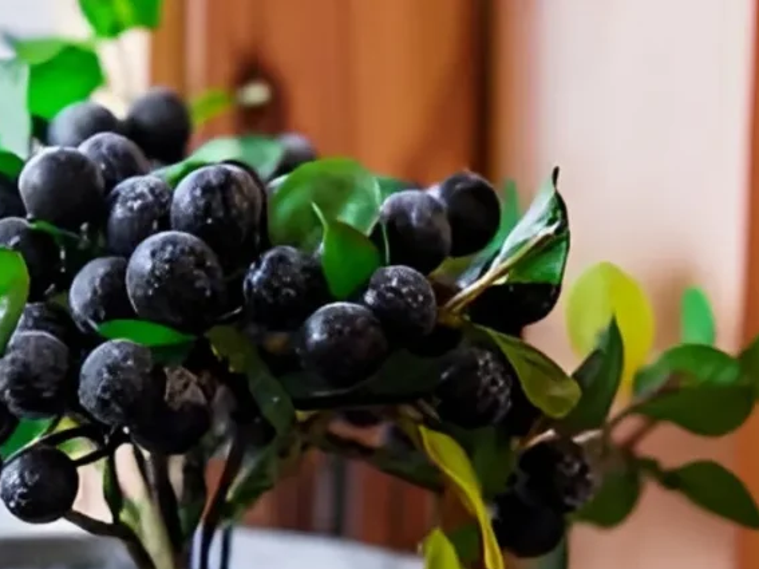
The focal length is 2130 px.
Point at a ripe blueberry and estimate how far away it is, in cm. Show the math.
Pixel: (220, 212)
Opposite edges: (192, 172), (249, 261)
Span in pixels = sqrt((249 - 192)^2 + (261 - 172)^2) = 106 px
Actual span ≈ 2.4 cm
Depth = focal length * actual span / span in pixels = 2130 * 2.4 / 106 = 48.2 cm
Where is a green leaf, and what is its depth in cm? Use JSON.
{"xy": [463, 490], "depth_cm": 49.9}
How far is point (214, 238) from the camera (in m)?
0.477
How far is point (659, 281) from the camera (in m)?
0.619
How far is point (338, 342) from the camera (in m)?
0.466
